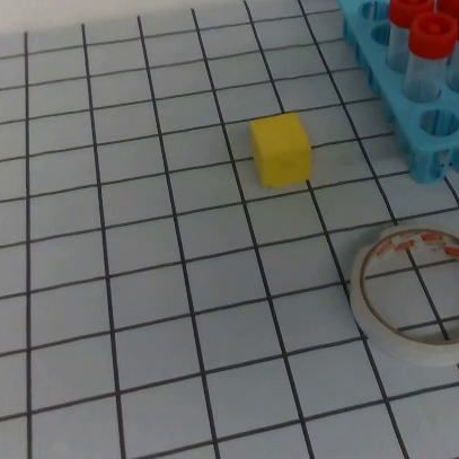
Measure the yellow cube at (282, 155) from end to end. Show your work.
Real span ≈ 4.9 cm
Edges: (275, 117), (288, 183)
Span in the image = √((288 − 275)² + (183 − 117)²) = 67 px
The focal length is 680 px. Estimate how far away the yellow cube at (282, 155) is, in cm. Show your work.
Depth = focal length × real span / span in the image = 680 × 4.9 / 67 = 49.7 cm
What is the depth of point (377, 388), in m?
0.395
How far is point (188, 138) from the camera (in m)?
0.535
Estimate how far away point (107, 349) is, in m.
0.412
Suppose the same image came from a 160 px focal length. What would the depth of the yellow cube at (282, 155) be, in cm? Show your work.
Depth = focal length × real span / span in the image = 160 × 4.9 / 67 = 11.7 cm
